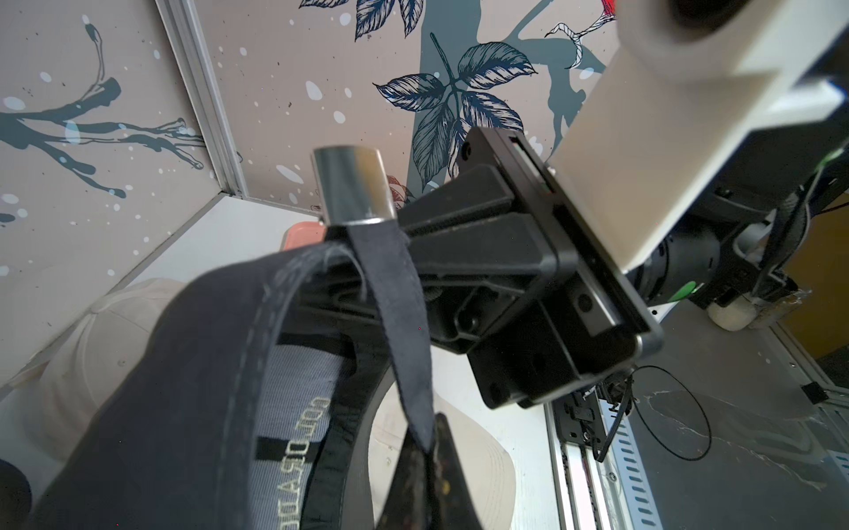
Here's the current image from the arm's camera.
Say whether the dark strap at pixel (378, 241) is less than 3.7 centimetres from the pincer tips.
No.
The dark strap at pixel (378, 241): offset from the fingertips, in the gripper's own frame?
Left: 1.2 centimetres / up: 5.6 centimetres / forward: 1.1 centimetres.
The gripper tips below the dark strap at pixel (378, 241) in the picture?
Yes.
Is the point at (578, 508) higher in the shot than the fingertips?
No.
